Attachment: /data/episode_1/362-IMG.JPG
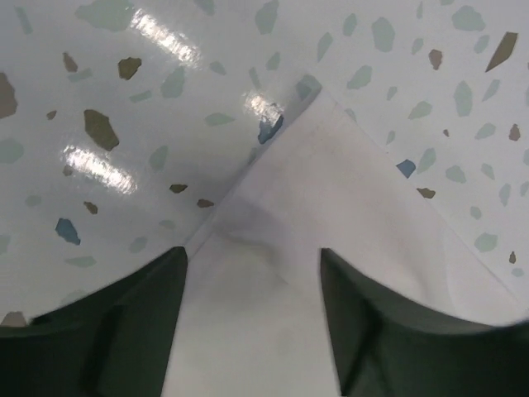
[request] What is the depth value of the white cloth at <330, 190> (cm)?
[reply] 19.1 centimetres
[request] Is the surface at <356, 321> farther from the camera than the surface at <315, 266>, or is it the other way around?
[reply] The surface at <315, 266>
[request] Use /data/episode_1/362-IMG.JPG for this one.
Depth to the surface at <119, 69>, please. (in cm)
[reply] 15.2 centimetres
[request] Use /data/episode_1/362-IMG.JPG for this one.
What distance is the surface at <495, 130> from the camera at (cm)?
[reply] 20.4 centimetres
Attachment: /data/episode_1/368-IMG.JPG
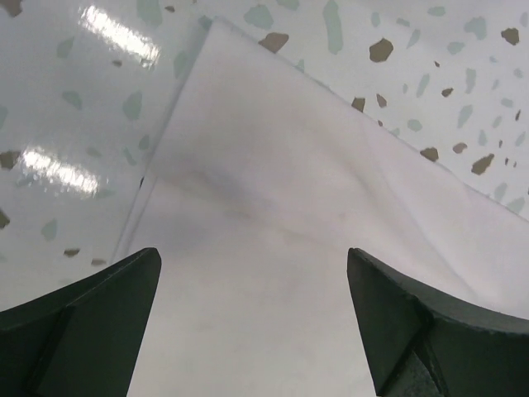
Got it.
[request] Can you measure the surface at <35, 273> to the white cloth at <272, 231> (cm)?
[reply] 15.3 centimetres
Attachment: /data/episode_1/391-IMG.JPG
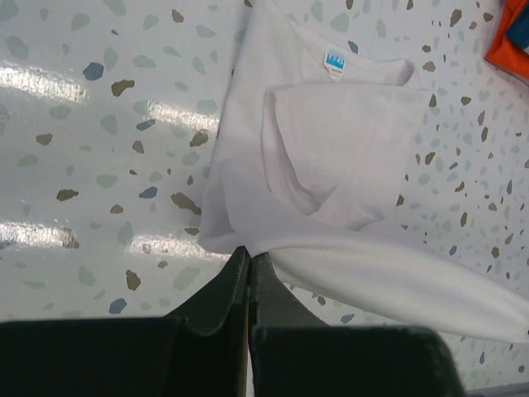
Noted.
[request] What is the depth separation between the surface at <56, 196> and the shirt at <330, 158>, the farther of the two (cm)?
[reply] 9.1 centimetres
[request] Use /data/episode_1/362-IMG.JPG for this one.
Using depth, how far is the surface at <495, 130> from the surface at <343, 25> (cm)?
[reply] 12.0 centimetres
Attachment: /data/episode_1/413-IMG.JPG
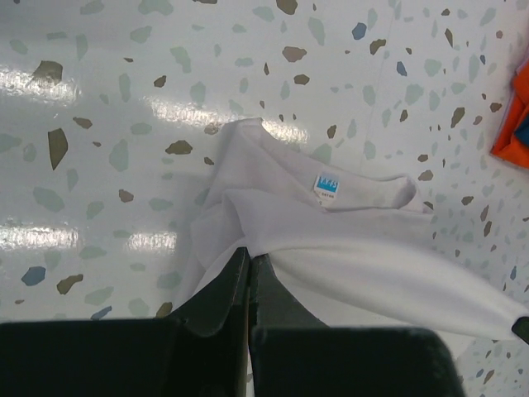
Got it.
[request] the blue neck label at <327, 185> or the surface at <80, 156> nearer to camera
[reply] The surface at <80, 156>
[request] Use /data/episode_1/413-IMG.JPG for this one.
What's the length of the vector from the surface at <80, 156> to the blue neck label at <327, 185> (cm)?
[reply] 19.6 centimetres
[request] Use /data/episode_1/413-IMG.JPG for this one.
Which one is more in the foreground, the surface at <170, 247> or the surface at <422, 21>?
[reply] The surface at <170, 247>
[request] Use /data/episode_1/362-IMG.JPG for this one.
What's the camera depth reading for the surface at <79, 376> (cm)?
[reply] 6.3 centimetres
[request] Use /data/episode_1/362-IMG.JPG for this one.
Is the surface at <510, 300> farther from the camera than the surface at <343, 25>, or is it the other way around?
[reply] The surface at <510, 300>
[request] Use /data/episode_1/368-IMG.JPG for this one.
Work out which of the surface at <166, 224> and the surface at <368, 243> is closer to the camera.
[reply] The surface at <166, 224>
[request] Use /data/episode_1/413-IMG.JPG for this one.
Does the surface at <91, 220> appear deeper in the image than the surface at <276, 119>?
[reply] No
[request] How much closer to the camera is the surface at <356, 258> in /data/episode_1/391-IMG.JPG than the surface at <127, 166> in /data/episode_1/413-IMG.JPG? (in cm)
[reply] 6.0 centimetres
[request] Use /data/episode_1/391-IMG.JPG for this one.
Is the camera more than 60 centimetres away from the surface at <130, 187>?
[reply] No
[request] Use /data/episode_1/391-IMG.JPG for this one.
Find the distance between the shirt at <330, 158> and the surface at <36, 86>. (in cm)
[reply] 26.4 centimetres
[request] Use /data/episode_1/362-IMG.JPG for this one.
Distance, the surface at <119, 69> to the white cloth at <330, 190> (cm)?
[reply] 12.8 centimetres
